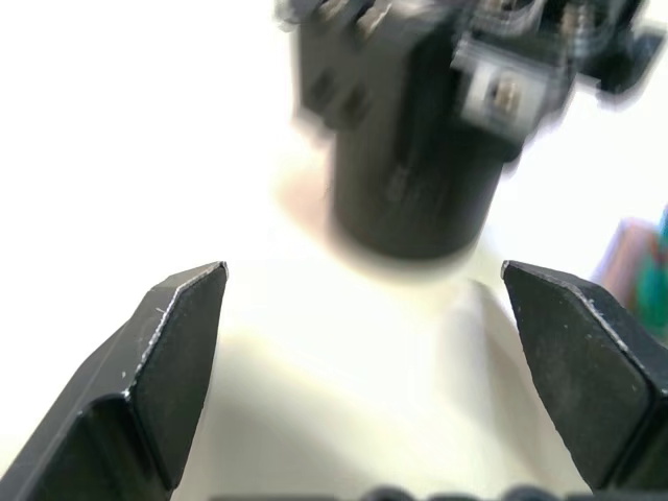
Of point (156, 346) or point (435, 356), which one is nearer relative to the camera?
point (156, 346)

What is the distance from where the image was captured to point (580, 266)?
0.114 meters

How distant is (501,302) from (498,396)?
1.04 inches

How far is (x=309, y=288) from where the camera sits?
0.110 meters

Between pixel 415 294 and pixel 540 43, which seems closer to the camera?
pixel 540 43

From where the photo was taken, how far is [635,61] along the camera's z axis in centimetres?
7.4

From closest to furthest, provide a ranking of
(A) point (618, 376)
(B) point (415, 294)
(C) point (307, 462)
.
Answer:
(A) point (618, 376) < (C) point (307, 462) < (B) point (415, 294)

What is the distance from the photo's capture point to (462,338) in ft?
0.335

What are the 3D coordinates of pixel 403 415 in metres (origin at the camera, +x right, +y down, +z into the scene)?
(0.015, 0.036, 0.090)

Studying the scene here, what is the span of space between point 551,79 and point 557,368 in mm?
51

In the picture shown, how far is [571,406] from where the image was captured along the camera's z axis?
72mm

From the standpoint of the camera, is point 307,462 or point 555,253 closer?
point 307,462

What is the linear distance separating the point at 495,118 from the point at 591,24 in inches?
0.89

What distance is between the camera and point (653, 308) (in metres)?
0.104

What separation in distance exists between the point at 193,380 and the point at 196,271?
24 mm

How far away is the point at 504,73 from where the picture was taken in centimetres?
6.8

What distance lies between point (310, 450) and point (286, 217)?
6.8 cm

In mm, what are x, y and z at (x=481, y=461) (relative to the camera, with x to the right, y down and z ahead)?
(30, 44, 84)

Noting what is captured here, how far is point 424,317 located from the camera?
0.347 feet

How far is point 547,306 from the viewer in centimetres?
8.1

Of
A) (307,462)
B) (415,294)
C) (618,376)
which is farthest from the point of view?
(415,294)

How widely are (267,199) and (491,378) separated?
83mm

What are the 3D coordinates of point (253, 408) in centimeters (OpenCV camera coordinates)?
(-1.7, 3.4, 8.7)
